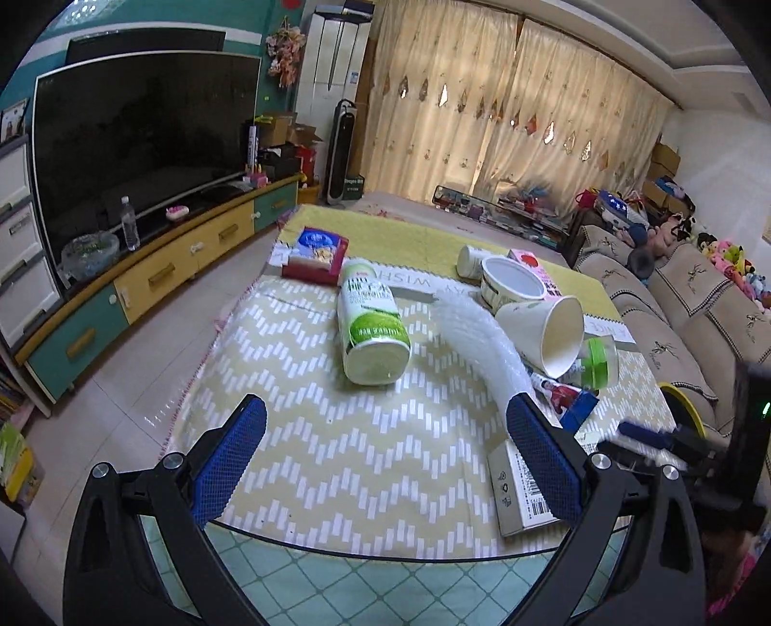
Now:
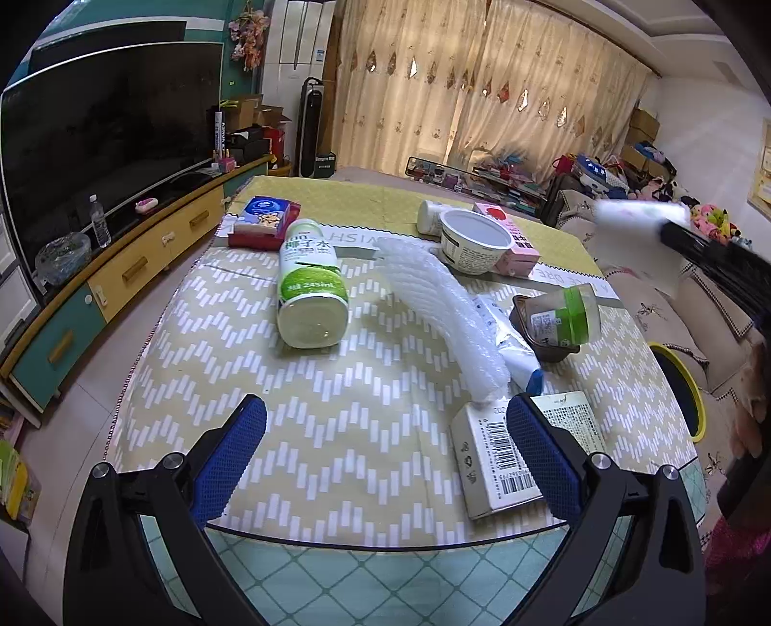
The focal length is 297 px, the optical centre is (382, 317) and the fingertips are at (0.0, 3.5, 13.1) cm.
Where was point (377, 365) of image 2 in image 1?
[428, 402]
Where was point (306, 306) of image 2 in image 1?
[374, 350]
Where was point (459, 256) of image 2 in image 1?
[497, 302]
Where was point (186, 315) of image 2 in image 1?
[247, 343]
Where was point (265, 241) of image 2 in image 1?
[319, 274]
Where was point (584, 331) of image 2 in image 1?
[604, 378]
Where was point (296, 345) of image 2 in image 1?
[358, 381]
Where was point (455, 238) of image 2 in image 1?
[495, 286]
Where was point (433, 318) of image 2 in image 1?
[476, 362]
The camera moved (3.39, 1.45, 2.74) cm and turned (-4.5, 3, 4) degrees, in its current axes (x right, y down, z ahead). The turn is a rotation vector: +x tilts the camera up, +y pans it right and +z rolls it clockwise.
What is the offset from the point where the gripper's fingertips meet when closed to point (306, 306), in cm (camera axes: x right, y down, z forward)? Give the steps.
Match in image 1: (374, 350)
Lens distortion: small
With the camera's turn undone = (374, 350) rotated by (4.5, -3, -4) degrees = (360, 328)
Disparity in x = 360 − 306 = 54 px
Pixels from centre = 360 − 382 = -22 px
Depth = (focal length × move right − pixels from centre × move ahead) ÷ disparity = (297 × 3.39 − (-22) × 2.74) ÷ 54 = (1006.83 − (-60.28)) ÷ 54 = 1067.11 ÷ 54 = 19.8 cm
Right of the camera = (x − centre x) × depth ÷ focal length = (306 − 382) × 19.8 ÷ 297 = -5.1 cm
Down from the camera = (y − centre y) × depth ÷ focal length = (306 − 317) × 19.8 ÷ 297 = -0.7 cm
Offset = (right, down, depth) − fingertips = (-5.1, -0.7, 19.8) − (0.0, 3.5, 13.1) = (-5.1, -4.2, 6.7) cm
Is that point where the fingertips would close? no
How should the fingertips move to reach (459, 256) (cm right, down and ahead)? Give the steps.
Match in image 1: (497, 302)
Lens distortion: too large to triangulate
Estimated depth ≈ 31.9 cm
Right of the camera ≈ 8.6 cm
Down from the camera ≈ -6.9 cm
Offset = (right, down, depth) − fingertips = (8.6, -6.9, 31.9) − (0.0, 3.5, 13.1) = (8.6, -10.4, 18.8) cm
Is that point where the fingertips would close? no
